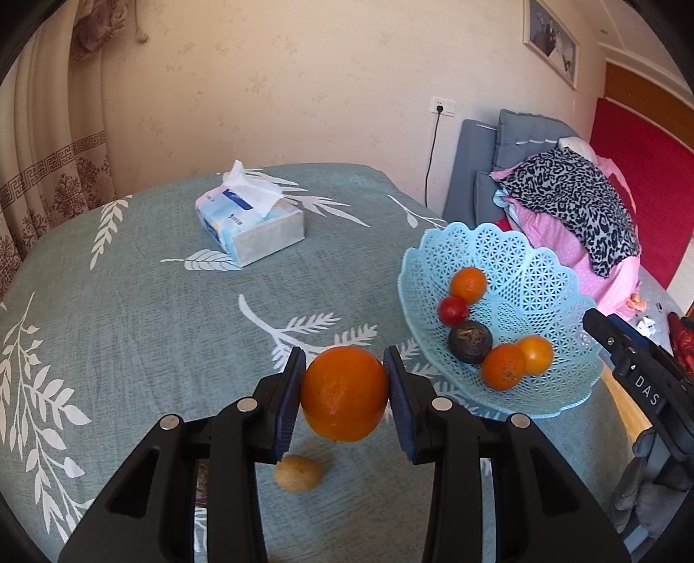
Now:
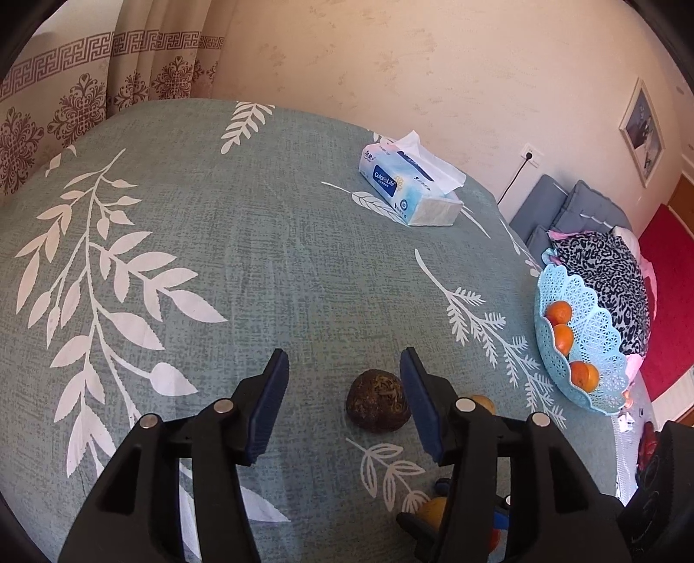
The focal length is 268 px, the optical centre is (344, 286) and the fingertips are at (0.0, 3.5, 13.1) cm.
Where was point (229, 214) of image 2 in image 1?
[86, 333]
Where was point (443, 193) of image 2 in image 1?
[261, 217]
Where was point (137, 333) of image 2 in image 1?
[54, 440]
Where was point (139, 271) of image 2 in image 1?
[48, 398]
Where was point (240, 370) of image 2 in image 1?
[101, 455]
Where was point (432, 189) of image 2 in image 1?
[245, 220]
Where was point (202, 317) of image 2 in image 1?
[79, 422]
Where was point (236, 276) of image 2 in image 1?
[93, 385]
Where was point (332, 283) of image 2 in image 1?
[153, 367]
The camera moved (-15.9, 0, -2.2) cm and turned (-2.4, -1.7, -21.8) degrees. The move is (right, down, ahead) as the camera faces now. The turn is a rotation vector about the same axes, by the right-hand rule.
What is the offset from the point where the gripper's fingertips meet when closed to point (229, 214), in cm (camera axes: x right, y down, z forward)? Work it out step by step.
Same point in image 1: (86, 333)
Lens distortion: too large to triangulate
Depth ≈ 20.7 cm
Right of the camera ≈ -9.7 cm
Down from the camera ≈ -6.1 cm
From the fingertips = (right, down, depth) - fingertips = (-9.7, -6.1, 20.7) - (0.0, 3.5, 13.1) = (-9.7, -9.6, 7.6) cm
If I closed now, would that point be between the fingertips? no
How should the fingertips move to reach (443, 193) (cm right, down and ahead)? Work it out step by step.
Same point in image 1: (261, 217)
Lens distortion: too large to triangulate
Depth ≈ 28.5 cm
Right of the camera ≈ 11.7 cm
Down from the camera ≈ -10.9 cm
From the fingertips = (right, down, depth) - fingertips = (11.7, -10.9, 28.5) - (0.0, 3.5, 13.1) = (11.7, -14.4, 15.4) cm
If I closed now, would that point be between the fingertips? no
